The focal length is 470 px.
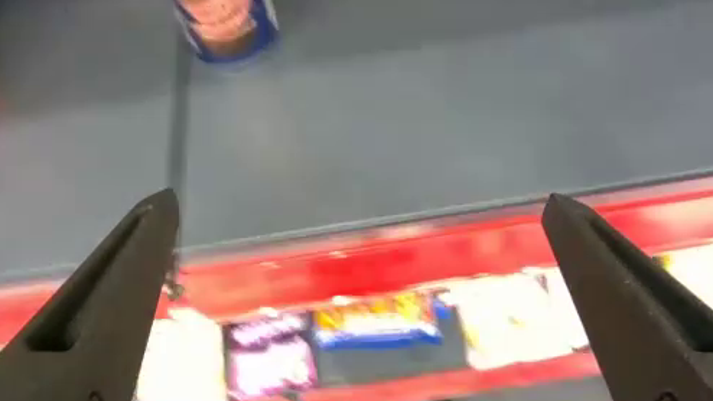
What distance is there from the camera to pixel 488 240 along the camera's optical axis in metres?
0.27

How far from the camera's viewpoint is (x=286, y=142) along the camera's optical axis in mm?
307

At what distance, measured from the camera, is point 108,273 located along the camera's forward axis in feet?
0.30

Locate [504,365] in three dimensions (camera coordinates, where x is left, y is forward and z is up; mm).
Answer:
(-192, 615, -216)

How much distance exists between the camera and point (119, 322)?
0.09 metres

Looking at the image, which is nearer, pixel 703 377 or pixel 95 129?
pixel 703 377

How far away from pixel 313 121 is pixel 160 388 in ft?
1.56

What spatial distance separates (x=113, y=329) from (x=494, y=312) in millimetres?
599

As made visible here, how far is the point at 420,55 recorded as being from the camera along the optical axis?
34.1 cm

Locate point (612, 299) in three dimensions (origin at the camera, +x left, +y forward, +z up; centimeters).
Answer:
(-5.3, 9.9, -2.1)

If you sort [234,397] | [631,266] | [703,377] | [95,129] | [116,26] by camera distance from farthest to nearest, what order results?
[234,397], [116,26], [95,129], [631,266], [703,377]

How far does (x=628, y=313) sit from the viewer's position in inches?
3.72

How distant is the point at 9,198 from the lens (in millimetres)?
303

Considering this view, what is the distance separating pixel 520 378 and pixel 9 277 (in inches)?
23.18

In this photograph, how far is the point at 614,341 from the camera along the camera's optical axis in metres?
0.10

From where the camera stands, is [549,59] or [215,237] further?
[549,59]

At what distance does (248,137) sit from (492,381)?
49.1 centimetres

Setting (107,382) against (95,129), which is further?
(95,129)

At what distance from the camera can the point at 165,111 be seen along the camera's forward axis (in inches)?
13.08

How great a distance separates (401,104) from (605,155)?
0.12m

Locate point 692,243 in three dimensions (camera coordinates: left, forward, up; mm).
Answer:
(-195, 285, -25)

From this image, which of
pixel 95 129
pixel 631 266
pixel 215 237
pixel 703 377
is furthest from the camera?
pixel 95 129

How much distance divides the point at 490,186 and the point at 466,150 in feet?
0.10
